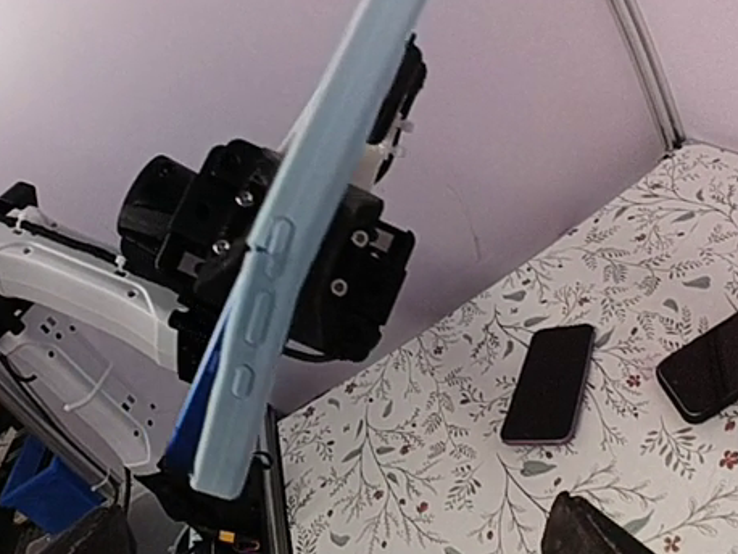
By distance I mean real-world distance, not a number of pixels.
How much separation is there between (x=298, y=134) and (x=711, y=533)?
1.280 feet

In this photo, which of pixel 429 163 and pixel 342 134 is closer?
pixel 342 134

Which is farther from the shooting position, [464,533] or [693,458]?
[464,533]

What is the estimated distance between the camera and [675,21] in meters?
0.58

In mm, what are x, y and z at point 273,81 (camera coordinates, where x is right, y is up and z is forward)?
(-110, 228, 606)

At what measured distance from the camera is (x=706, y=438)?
1.210ft

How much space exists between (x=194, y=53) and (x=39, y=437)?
580 millimetres

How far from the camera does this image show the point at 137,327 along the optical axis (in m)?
0.35

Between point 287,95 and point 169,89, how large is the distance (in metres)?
0.14

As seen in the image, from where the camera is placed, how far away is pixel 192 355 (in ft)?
1.10

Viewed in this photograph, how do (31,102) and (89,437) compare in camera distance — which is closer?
(31,102)

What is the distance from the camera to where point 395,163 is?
2.226 ft

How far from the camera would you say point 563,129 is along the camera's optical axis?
2.334 feet

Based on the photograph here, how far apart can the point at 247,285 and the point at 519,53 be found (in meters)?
0.66

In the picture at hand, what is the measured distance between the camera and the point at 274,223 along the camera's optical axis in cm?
10.6

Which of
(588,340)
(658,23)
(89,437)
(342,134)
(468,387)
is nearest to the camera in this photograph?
(342,134)

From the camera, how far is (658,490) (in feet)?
1.19

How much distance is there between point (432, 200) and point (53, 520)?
2.515ft

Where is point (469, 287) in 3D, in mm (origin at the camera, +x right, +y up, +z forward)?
(143, -15, 772)

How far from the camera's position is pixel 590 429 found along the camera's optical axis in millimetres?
447

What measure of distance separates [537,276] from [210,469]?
0.60 meters

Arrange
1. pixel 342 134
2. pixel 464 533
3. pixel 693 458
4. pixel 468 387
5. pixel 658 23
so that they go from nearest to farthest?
1. pixel 342 134
2. pixel 693 458
3. pixel 464 533
4. pixel 468 387
5. pixel 658 23

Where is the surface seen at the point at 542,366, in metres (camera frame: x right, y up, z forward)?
(0.173, -0.089, 0.526)
